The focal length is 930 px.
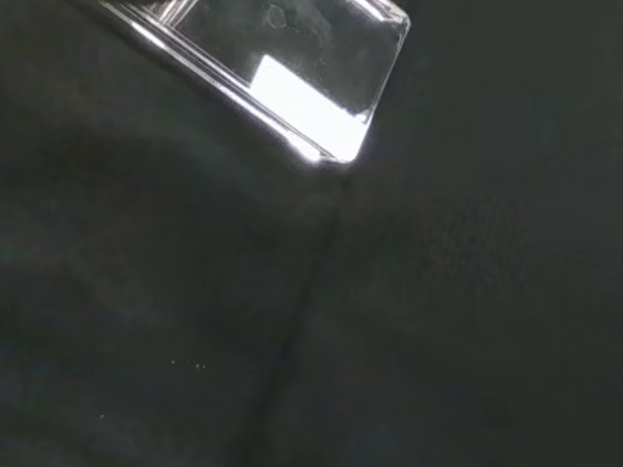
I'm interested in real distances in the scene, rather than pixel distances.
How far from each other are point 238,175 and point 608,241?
0.23 metres

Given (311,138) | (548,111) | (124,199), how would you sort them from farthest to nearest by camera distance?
(548,111) → (311,138) → (124,199)

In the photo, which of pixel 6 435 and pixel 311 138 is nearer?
pixel 6 435

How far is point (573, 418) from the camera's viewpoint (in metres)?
0.46

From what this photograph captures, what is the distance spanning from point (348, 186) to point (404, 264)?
45mm

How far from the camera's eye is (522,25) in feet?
1.70

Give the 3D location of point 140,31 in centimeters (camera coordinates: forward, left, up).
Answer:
(38.8, 7.0, 8.2)

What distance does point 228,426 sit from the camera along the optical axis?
1.176 feet

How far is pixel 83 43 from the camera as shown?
1.223ft

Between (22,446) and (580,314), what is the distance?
11.36 inches

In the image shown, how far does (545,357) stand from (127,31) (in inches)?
9.78

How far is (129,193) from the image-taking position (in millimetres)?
365

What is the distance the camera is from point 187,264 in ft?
1.21

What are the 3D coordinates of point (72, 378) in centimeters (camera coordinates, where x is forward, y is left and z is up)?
(33.3, 8.4, -5.2)

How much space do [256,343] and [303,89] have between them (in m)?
0.12

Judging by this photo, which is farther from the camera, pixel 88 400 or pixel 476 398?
pixel 476 398

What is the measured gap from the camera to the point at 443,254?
0.44 metres

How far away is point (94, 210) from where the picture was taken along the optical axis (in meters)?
0.35

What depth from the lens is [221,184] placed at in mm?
387

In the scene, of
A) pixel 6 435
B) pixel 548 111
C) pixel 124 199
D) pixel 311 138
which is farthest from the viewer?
pixel 548 111

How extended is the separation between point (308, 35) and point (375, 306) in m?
0.13

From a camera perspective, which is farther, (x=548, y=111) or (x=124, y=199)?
(x=548, y=111)

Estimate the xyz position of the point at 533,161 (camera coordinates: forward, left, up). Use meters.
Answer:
(0.493, -0.117, 0.038)
